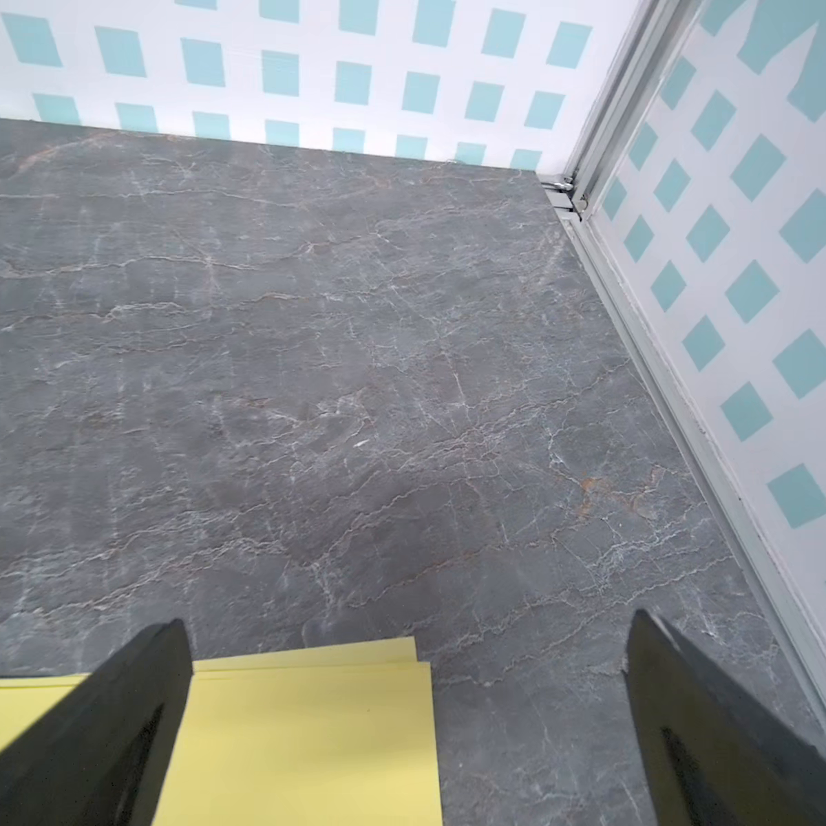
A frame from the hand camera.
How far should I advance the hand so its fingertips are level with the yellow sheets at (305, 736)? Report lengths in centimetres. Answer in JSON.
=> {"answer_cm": 4.1}
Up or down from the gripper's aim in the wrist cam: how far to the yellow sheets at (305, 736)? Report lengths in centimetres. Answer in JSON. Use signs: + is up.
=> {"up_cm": -9.7}
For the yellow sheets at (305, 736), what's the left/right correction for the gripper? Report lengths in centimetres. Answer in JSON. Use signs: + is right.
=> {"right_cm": -3.6}
